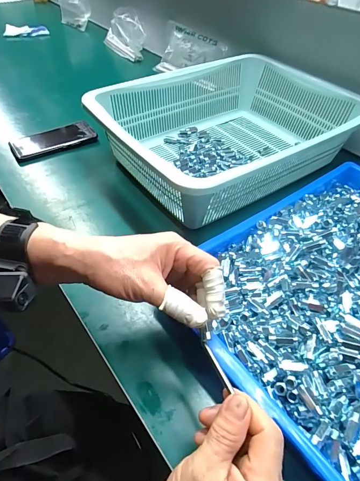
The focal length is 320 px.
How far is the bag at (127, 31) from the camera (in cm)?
101.6
